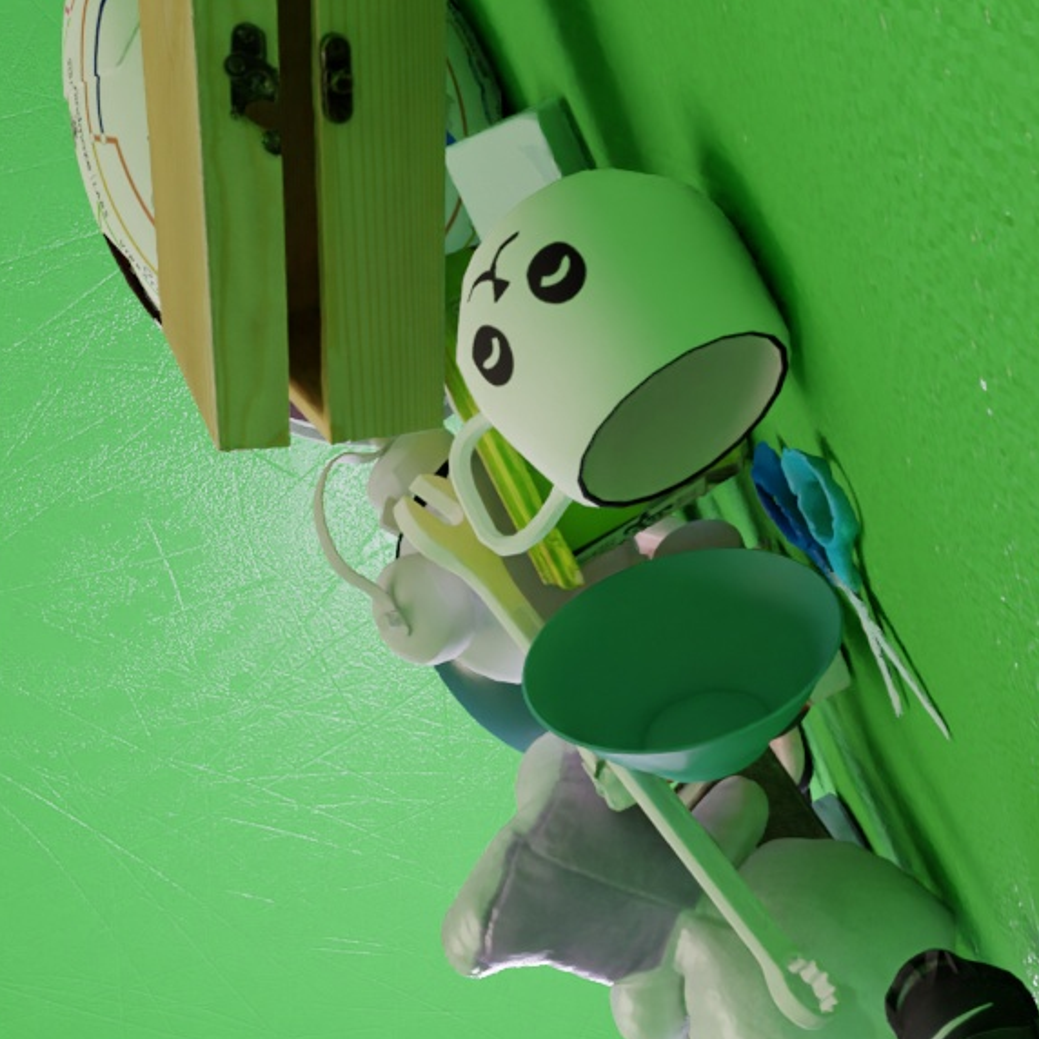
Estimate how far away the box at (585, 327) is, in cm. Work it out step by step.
Edges: (535, 110), (532, 537)
Actual span parallel to the image plane ≈ 20.0 cm
Span in the image = √((535 − 532)² + (537 − 110)²) = 427 px
Focal length ≈ 1670 px
Distance from the camera = focal length × actual span ÷ span in the image = 1670 × 20.0 ÷ 427 = 78.2 cm
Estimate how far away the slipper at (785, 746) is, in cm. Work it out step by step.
Edges: (645, 530), (809, 773)
Actual span parallel to the image plane ≈ 16.3 cm
Span in the image = √((809 − 645)² + (773 − 530)²) = 293 px
Distance from the camera = focal length × actual span ÷ span in the image = 1670 × 16.3 ÷ 293 = 92.9 cm
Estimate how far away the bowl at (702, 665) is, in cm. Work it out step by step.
Edges: (524, 659), (836, 659)
Actual span parallel to the image plane ≈ 11.7 cm
Span in the image = 836 − 524 = 312 px
Distance from the camera = focal length × actual span ÷ span in the image = 1670 × 11.7 ÷ 312 = 62.6 cm
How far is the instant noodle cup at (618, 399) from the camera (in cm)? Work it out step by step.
Edges: (521, 210), (519, 555)
Actual span parallel to the image plane ≈ 13.8 cm
Span in the image = √((521 − 519)² + (555 − 210)²) = 345 px
Distance from the camera = focal length × actual span ÷ span in the image = 1670 × 13.8 ÷ 345 = 66.8 cm
